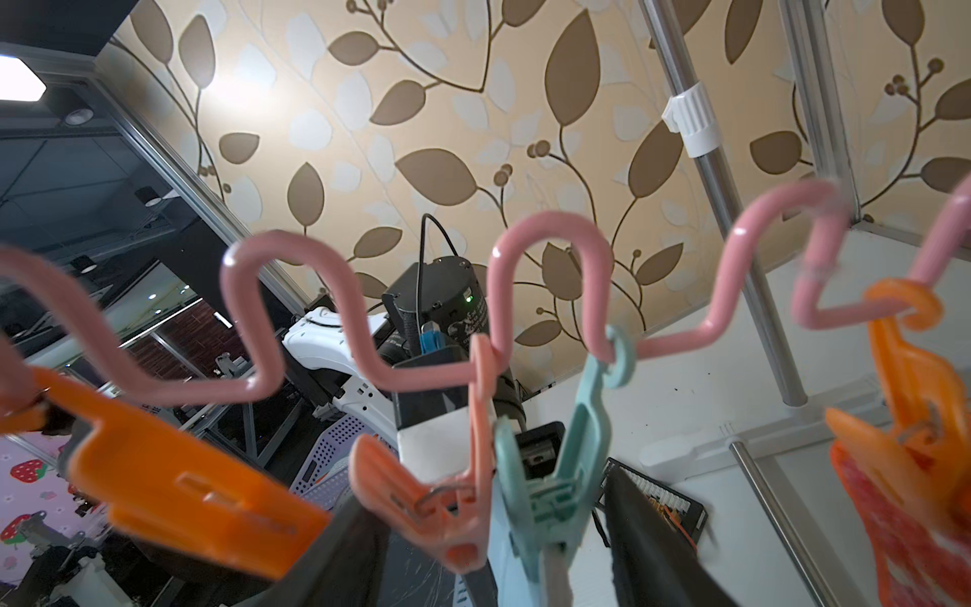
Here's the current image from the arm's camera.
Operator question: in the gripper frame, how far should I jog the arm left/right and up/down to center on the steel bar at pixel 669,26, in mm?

130 mm right and 144 mm up.

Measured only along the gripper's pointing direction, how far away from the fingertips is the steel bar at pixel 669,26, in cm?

~25.4 cm.

